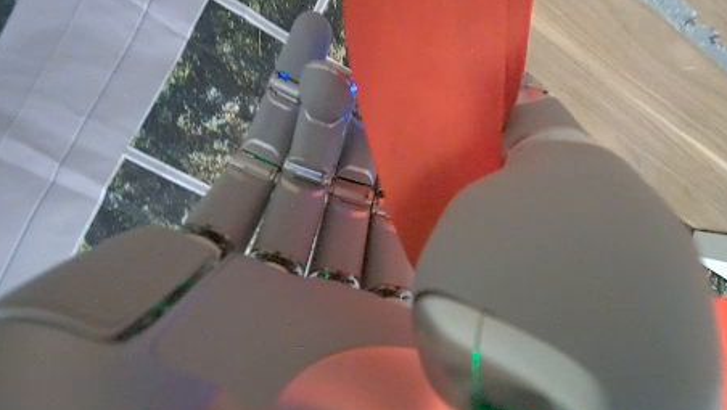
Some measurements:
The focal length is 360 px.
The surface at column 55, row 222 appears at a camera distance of 41.3 cm.
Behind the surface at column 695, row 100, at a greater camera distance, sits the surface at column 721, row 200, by 14.0 cm.
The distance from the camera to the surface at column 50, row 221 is 41.3 cm.
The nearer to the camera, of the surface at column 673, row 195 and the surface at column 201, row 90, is the surface at column 201, row 90.
